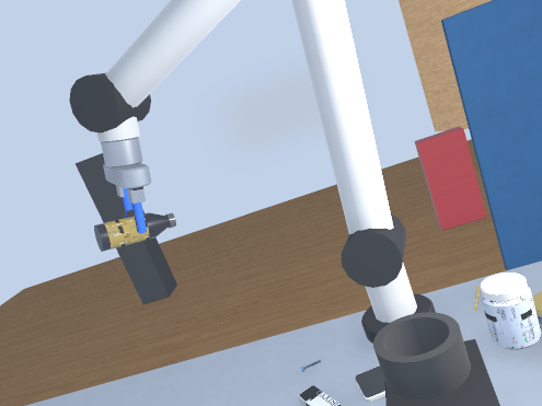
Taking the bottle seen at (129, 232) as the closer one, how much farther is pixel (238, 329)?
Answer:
1.75 m.
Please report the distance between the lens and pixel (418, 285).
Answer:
2.43 m.
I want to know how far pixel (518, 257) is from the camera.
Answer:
2.21 m.
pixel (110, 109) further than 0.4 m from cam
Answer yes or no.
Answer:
Yes.
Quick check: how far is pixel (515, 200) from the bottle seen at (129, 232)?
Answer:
1.83 m.
